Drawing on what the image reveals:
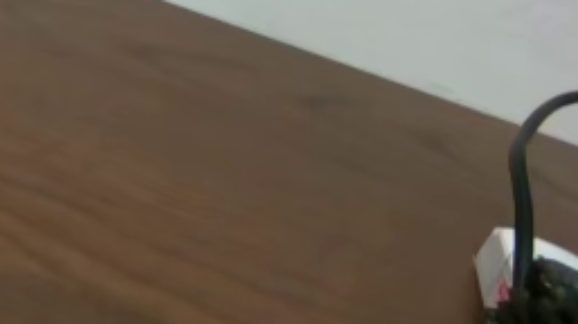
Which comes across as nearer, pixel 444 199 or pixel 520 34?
pixel 444 199

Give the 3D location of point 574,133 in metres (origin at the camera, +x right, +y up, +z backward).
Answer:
(0.225, 0.026, -0.656)

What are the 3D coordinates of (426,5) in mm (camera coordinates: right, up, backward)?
(106, 126, -609)

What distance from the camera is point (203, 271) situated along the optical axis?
36.6 centimetres

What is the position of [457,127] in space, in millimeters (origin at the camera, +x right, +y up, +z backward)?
(125, 29, -602)

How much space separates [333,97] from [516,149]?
0.13 meters

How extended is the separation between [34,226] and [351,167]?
225 mm

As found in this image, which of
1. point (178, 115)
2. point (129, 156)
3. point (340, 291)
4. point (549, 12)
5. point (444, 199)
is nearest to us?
point (340, 291)

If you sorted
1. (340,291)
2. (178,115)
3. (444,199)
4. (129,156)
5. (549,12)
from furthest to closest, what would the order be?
1. (549,12)
2. (444,199)
3. (178,115)
4. (129,156)
5. (340,291)

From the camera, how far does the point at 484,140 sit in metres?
0.60

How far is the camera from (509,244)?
43.7 centimetres

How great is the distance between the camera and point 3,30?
0.48 meters

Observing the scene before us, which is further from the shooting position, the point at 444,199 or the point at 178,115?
the point at 444,199

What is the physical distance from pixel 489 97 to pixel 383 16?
0.11m

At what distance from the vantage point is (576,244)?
1.692ft

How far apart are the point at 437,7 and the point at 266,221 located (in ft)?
0.92

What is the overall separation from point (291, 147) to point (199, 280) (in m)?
0.16

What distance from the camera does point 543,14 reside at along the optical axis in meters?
0.61

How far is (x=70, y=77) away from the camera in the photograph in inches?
18.31

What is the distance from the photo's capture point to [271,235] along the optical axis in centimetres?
40.9

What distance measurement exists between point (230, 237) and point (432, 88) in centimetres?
30.9

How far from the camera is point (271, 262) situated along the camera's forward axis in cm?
39.2

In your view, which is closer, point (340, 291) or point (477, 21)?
point (340, 291)
